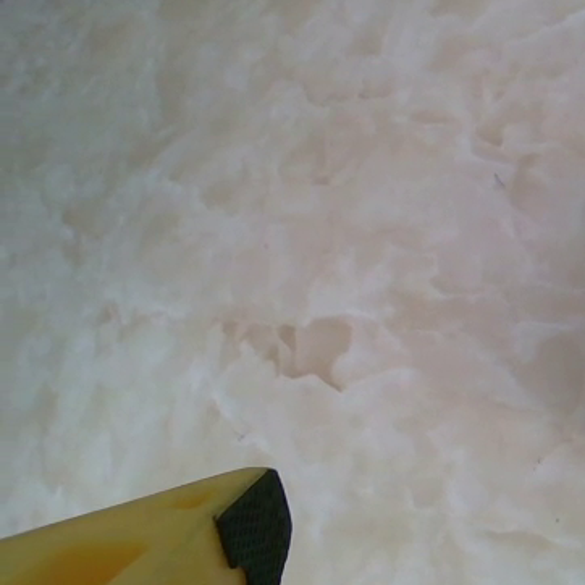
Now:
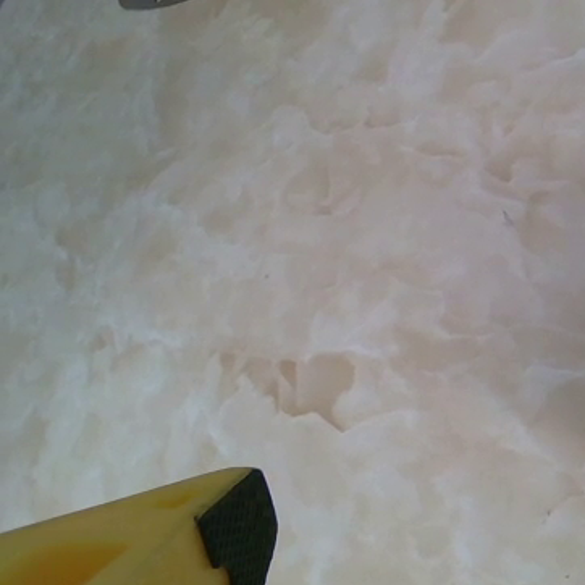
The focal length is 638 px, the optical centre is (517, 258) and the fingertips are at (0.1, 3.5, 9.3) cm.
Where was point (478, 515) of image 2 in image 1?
[471, 465]
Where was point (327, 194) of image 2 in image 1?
[324, 165]
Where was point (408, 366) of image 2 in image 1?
[403, 326]
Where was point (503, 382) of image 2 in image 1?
[494, 337]
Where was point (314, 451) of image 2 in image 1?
[313, 411]
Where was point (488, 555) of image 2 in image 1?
[481, 502]
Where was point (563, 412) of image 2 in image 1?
[552, 365]
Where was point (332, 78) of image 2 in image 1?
[327, 52]
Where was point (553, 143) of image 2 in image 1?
[542, 106]
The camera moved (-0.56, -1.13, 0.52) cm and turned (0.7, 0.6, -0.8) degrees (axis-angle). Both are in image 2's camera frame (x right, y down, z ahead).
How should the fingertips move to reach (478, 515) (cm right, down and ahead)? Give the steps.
In image 1: (471, 465)
Lens distortion: small
With the camera's turn undone = (471, 465) rotated by (-0.7, -0.6, 0.8) degrees = (461, 473)
Shift in y = 473 - 515 = -42 px
Pixels from centre = 473 - 258 = 215 px
Depth = (focal length × move down - pixels from centre × move ahead) / shift = (638 × (-1.13) - 215 × 0.52) / (-42) = (-720.94 - 111.8) / (-42) = -832.74 / (-42) = 19.8 cm
Right of the camera = (x - centre x) × depth / focal length = (478 - 517) × 19.8 / 638 = -1.2 cm
Down from the camera = (y - centre y) × depth / focal length = (515 - 258) × 19.8 / 638 = 8.0 cm
Offset = (right, down, depth) - fingertips = (-1.2, 8.0, 19.8) - (0.1, 3.5, 9.3) = (-1.3, 4.5, 10.5) cm
Would closing now pinch that exact spot? no
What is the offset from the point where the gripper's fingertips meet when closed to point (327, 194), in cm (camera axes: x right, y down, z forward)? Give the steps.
In image 1: (324, 165)
Lens distortion: small
With the camera's turn undone = (324, 165) rotated by (-0.7, -0.6, 0.8) degrees = (318, 170)
Shift in y = 170 - 194 = -24 px
Pixels from centre = 170 - 258 = -88 px
Depth = (focal length × move down - pixels from centre × move ahead) / shift = (638 × (-1.13) - (-88) × 0.52) / (-24) = (-720.94 - (-45.76)) / (-24) = -675.18 / (-24) = 28.1 cm
Right of the camera = (x - centre x) × depth / focal length = (327 - 517) × 28.1 / 638 = -8.4 cm
Down from the camera = (y - centre y) × depth / focal length = (194 - 258) × 28.1 / 638 = -2.8 cm
Offset = (right, down, depth) - fingertips = (-8.4, -2.8, 28.1) - (0.1, 3.5, 9.3) = (-8.5, -6.3, 18.8) cm
Would closing now pinch that exact spot? no
